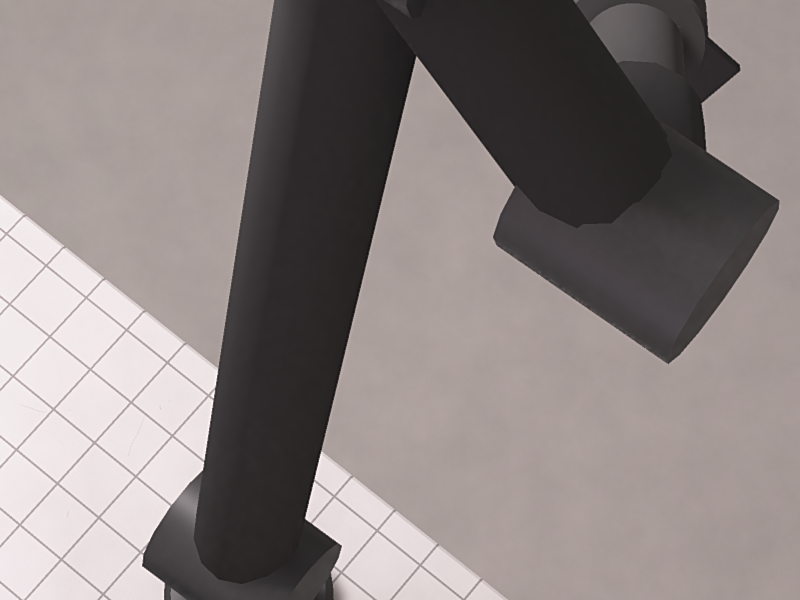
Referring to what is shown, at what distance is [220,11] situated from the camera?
2261mm

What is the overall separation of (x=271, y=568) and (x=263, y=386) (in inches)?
7.64

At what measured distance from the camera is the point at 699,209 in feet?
2.816

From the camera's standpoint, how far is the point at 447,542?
2.088m

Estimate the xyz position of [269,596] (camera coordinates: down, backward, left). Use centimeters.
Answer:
(14.8, -124.5, 6.5)

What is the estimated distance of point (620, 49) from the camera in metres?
0.956

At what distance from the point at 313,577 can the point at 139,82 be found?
1.039 meters

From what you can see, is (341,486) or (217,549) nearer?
(217,549)

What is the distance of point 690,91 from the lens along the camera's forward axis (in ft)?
3.070

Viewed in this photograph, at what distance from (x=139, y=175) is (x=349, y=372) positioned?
0.261 m

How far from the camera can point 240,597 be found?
124.9 centimetres

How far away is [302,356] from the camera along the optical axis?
1.046 m

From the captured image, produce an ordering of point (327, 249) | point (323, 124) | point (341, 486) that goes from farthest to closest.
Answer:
point (341, 486) → point (327, 249) → point (323, 124)

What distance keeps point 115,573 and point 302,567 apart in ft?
0.592

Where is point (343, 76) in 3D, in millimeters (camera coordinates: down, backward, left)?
(-78, -869, 20)

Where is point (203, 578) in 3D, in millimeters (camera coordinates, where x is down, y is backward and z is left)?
(140, -1256, 99)

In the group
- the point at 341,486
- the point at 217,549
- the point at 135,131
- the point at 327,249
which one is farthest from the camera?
the point at 135,131

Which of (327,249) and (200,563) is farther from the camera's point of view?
(200,563)

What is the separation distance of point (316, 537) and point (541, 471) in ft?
2.828

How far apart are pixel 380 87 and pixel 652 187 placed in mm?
103

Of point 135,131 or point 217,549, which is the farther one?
point 135,131

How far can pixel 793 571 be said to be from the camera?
6.836 ft

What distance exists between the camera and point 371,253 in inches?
85.81
